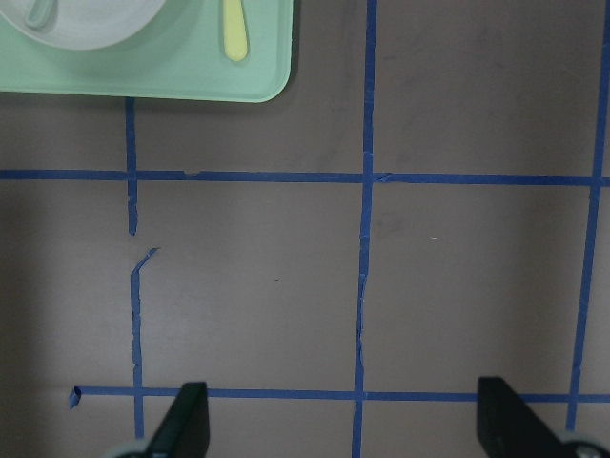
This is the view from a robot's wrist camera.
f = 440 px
Lateral offset, tool tip to the fork handle at [233, 32]?
Answer: 0.087 m to the left
What's the camera's distance to the fork handle at [233, 32]?
Answer: Approximately 0.439 m
